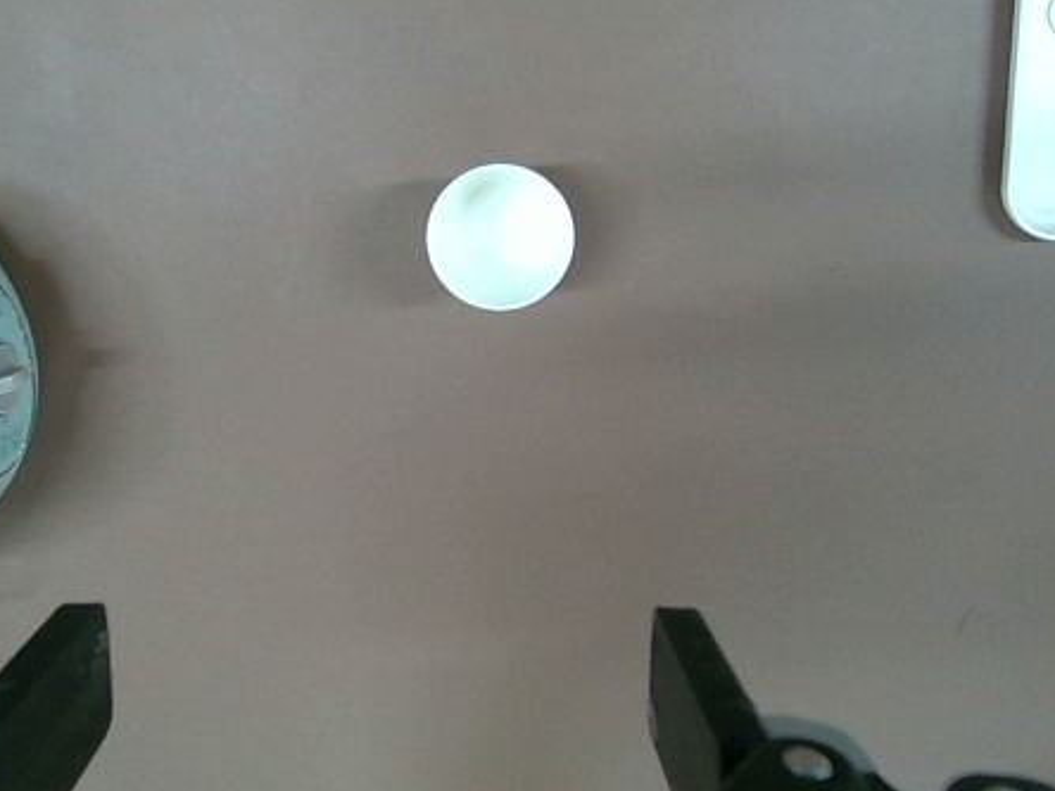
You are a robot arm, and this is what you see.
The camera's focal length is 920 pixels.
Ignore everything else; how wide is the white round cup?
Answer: 0.078 metres
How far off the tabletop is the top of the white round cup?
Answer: 0.088 metres
